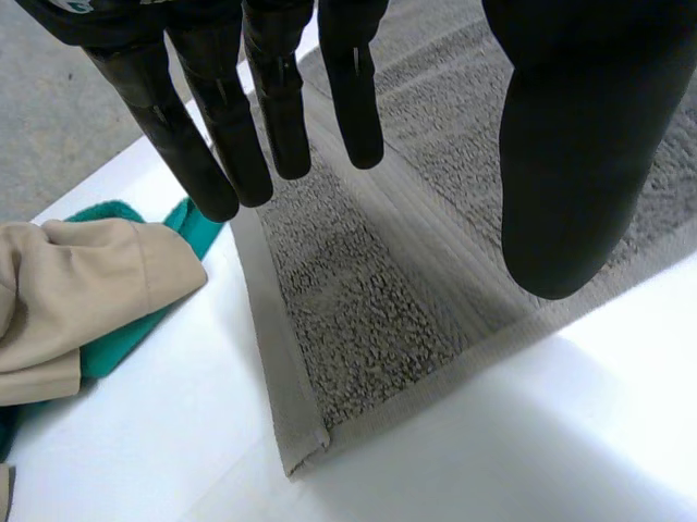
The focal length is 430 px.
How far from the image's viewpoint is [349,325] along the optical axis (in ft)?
0.556

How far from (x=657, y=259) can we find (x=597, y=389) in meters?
0.047

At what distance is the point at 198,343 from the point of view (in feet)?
0.694

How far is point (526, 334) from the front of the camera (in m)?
0.135

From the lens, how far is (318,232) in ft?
0.715

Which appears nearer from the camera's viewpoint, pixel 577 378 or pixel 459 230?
pixel 577 378

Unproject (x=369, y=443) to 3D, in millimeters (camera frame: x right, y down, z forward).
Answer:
(7, 59, 141)

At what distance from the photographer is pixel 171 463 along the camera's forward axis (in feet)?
0.565

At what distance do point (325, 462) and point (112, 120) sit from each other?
1.887 ft

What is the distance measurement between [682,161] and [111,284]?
0.836ft

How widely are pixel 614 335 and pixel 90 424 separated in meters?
0.226

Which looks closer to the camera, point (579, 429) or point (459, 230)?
point (579, 429)

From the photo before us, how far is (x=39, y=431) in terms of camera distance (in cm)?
21.6

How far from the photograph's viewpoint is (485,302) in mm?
148

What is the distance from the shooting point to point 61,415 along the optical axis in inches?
8.55

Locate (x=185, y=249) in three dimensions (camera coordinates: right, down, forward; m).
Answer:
(-0.097, -0.009, 0.252)

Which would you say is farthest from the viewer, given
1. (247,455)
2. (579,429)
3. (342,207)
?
(342,207)

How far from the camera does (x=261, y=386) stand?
179 mm

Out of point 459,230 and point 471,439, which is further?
point 459,230

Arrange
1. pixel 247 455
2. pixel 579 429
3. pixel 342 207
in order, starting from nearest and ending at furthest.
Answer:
pixel 579 429 < pixel 247 455 < pixel 342 207

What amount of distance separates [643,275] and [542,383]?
0.151ft

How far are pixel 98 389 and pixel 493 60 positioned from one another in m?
0.290

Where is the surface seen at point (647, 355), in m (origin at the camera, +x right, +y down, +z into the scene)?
(0.082, 0.025, 0.116)
